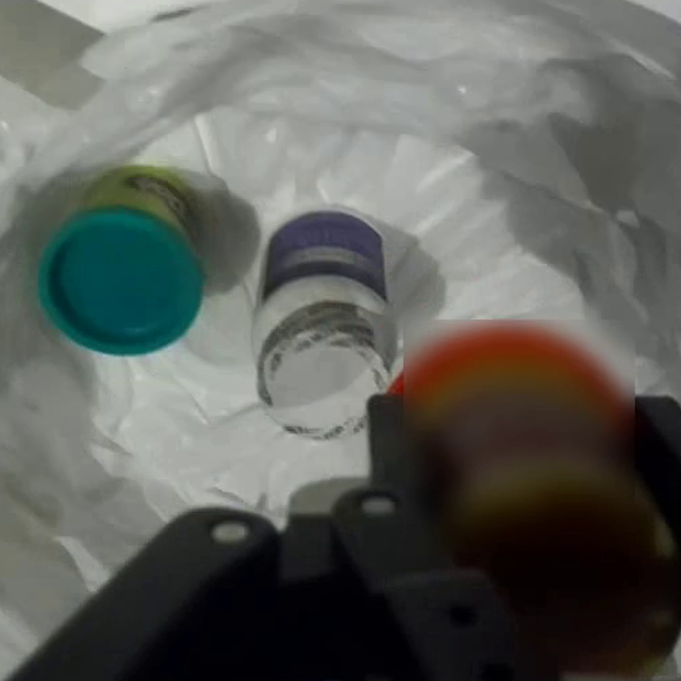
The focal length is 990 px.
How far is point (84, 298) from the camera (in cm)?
31.1
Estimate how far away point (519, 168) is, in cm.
32.5
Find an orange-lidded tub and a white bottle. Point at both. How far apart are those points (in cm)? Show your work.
Orange-lidded tub: at (538, 508), depth ≈ 13.3 cm
White bottle: at (324, 320), depth ≈ 28.8 cm
Difference in the image plane ≈ 4.1 cm
Depth difference = 28.8 - 13.3 = 15.5 cm
Distance = sqrt(difference in the image plane^2 + depth difference^2) = sqrt(4.1^2 + 15.5^2) = 16.0 cm
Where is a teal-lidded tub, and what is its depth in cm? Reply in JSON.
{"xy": [123, 278], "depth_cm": 30.7}
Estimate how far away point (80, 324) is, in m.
0.313
